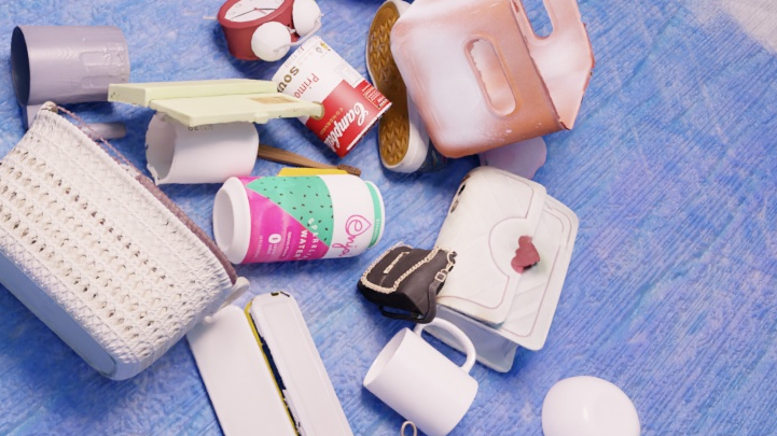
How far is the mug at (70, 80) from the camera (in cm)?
102.1
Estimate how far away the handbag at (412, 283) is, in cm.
103.2
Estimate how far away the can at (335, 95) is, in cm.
112.4
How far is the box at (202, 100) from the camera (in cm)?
102.3
